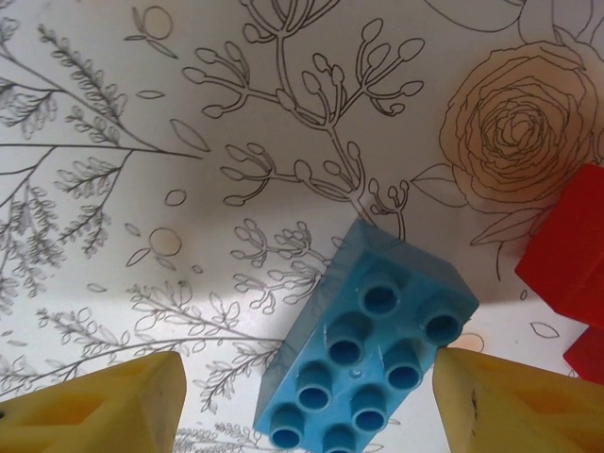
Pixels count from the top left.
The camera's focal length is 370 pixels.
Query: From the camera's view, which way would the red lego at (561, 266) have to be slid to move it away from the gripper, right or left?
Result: right
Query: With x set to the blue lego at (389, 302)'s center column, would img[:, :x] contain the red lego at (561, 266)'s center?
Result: no
